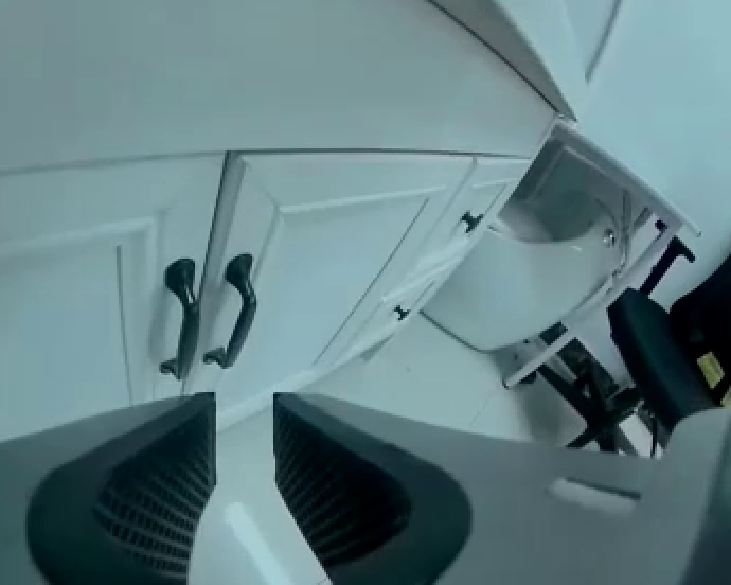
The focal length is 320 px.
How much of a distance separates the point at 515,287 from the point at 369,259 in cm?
84.1

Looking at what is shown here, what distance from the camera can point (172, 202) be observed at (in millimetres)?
108

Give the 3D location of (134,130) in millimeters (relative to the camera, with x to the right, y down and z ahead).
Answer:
(-68, -50, 73)

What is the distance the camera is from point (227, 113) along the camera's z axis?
0.094 meters

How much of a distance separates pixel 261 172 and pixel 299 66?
0.050 meters

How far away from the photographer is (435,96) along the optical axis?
18.8cm

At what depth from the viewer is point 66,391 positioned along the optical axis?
14.3 cm

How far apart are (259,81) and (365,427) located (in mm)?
115

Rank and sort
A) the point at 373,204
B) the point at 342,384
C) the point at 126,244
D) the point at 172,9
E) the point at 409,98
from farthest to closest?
the point at 342,384, the point at 373,204, the point at 409,98, the point at 126,244, the point at 172,9

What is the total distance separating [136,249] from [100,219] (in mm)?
24

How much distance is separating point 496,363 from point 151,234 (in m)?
1.335

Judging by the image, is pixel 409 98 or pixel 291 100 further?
pixel 409 98

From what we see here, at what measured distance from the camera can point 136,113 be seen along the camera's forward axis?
0.069 meters

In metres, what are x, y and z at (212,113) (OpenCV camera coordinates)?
(-0.049, -0.062, 0.090)

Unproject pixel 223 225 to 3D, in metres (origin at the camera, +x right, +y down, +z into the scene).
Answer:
(-0.067, -0.032, 0.141)

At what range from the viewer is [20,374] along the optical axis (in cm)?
10.5

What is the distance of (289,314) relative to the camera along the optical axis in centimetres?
28.8

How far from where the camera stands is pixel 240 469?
1.942 ft

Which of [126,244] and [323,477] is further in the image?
[126,244]

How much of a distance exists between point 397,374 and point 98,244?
3.145 ft

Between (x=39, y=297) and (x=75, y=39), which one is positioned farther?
(x=39, y=297)

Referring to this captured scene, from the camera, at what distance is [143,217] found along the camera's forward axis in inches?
4.03

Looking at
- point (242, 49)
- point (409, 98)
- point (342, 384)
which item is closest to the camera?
point (242, 49)
